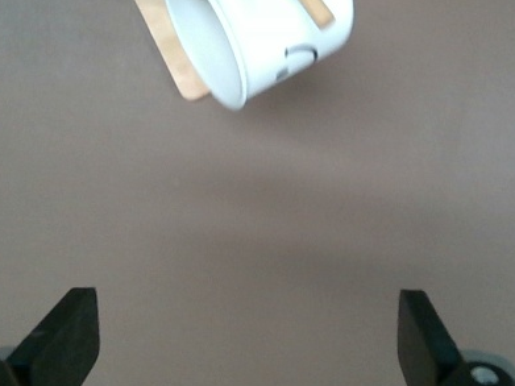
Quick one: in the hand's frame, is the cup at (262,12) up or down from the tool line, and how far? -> up 4.5 inches
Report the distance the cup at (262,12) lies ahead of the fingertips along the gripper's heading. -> about 5.1 inches
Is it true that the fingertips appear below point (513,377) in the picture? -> no
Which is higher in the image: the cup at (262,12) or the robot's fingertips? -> the cup at (262,12)
